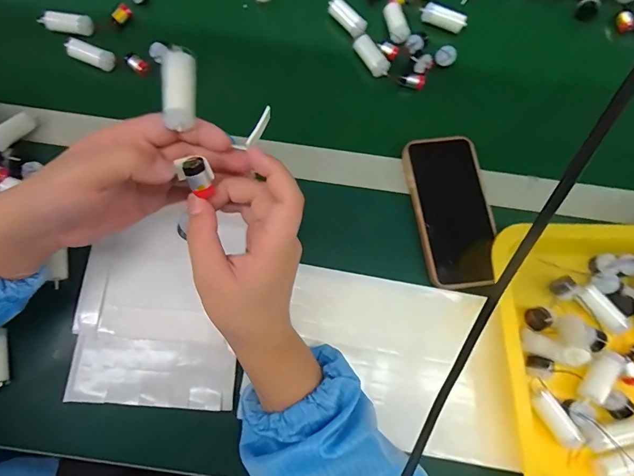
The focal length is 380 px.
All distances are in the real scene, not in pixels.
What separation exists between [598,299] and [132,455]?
1.494ft

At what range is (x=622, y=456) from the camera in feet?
1.170

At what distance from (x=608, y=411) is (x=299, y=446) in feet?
0.953

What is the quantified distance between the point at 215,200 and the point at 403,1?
0.385m

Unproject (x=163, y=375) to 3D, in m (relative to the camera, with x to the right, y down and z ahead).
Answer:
(-0.148, 0.132, 0.349)

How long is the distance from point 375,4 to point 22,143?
455 millimetres

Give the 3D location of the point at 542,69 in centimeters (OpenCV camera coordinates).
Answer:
(33.1, -25.1, 60.3)

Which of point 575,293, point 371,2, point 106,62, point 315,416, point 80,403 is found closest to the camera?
point 315,416

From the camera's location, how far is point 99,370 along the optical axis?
338 millimetres

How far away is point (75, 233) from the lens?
261 millimetres

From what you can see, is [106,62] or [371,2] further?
[371,2]

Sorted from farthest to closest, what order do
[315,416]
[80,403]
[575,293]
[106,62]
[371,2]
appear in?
[371,2] > [106,62] > [575,293] > [80,403] > [315,416]

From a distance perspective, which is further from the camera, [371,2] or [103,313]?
[371,2]

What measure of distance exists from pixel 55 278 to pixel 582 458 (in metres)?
0.506

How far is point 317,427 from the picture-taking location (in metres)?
0.273

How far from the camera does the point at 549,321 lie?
373 millimetres

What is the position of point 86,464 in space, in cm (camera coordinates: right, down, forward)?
(-20.4, 19.9, 31.4)

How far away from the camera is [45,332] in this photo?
333mm

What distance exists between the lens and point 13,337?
0.325m

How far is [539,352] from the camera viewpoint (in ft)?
1.217

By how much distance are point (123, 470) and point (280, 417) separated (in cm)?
16.8

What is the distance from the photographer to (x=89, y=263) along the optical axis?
349mm
